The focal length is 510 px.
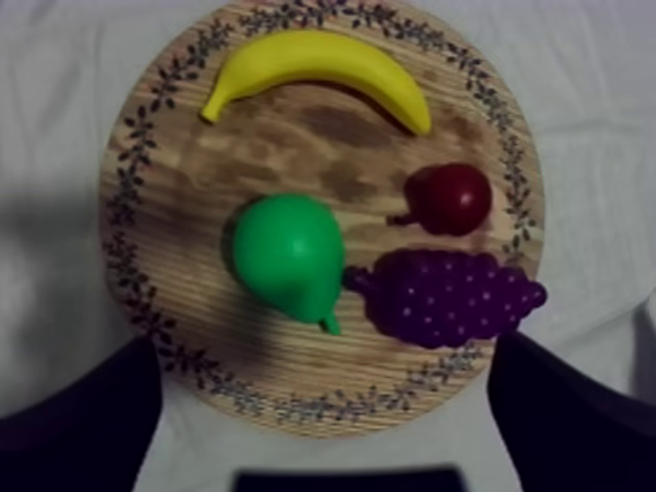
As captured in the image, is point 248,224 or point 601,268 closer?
point 248,224

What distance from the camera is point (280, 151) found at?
34.5 centimetres

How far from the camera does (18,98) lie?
0.309 m

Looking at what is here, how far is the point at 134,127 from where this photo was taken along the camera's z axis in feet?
1.045

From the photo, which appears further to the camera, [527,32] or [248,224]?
[527,32]

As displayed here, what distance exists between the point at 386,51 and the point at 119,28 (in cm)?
19.9

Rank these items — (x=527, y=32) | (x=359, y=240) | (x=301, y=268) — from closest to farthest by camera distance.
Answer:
(x=301, y=268), (x=359, y=240), (x=527, y=32)

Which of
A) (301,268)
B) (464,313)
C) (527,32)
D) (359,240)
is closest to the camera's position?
(301,268)

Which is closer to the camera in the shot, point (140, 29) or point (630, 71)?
point (140, 29)

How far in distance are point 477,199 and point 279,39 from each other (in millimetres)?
167

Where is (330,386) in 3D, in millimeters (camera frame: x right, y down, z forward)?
(2, 97, 343)

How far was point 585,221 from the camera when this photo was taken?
0.400m

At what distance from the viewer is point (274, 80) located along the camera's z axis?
0.320 metres

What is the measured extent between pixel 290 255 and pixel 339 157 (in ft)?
0.322

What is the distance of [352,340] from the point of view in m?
0.352

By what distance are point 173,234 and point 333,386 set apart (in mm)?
151

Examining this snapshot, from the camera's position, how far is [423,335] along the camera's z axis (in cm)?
31.8

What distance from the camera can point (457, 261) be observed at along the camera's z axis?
1.063 ft

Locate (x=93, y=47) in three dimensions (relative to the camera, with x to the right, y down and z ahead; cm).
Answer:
(-17.0, -14.5, 32.0)

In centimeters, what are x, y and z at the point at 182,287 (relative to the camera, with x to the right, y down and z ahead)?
(-9.6, 2.7, 32.6)

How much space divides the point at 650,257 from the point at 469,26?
275 mm

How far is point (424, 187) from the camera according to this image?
340 mm

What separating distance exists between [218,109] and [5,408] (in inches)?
10.48
